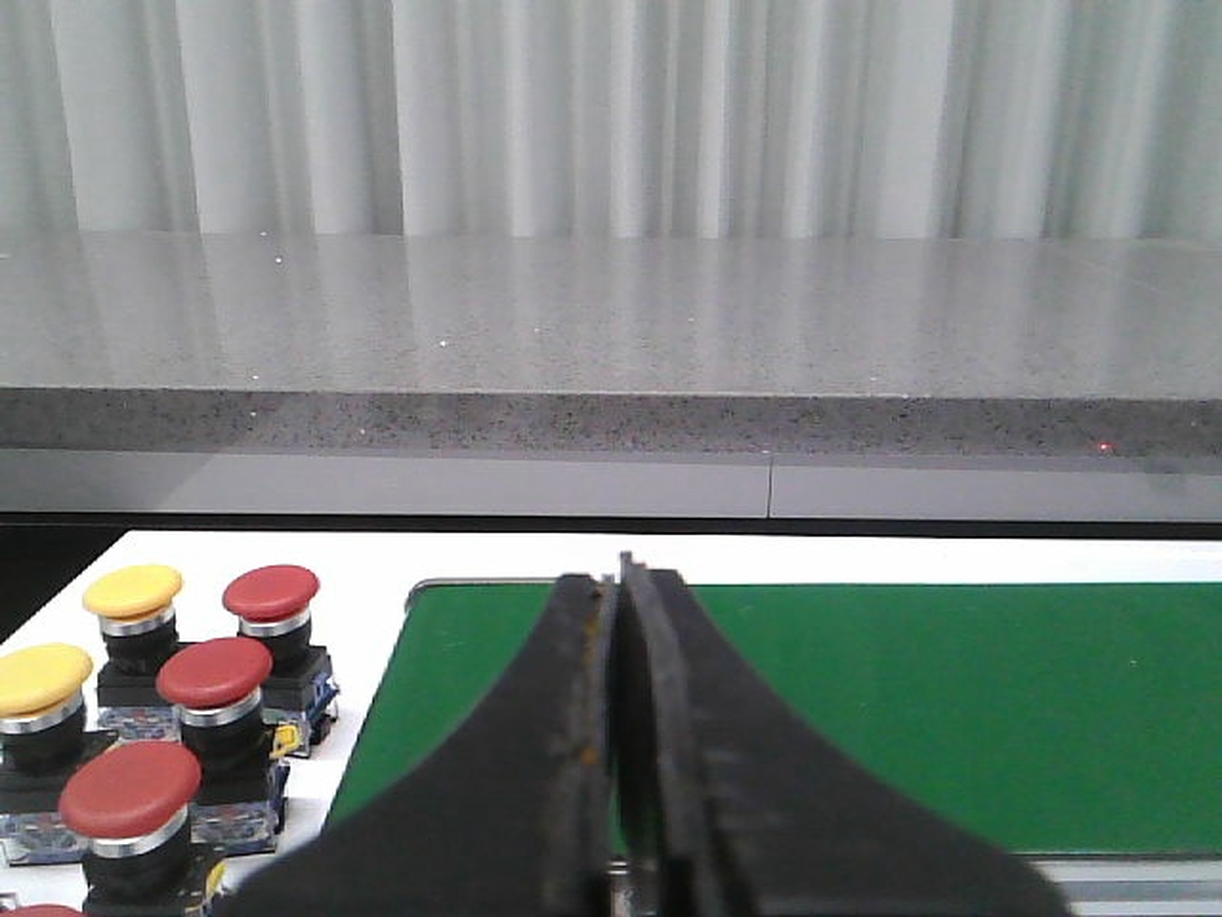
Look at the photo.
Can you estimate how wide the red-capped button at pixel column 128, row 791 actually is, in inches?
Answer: about 1.5 in
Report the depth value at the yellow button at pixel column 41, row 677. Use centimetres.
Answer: about 33.3 cm
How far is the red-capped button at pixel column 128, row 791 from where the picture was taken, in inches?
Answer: about 11.1 in
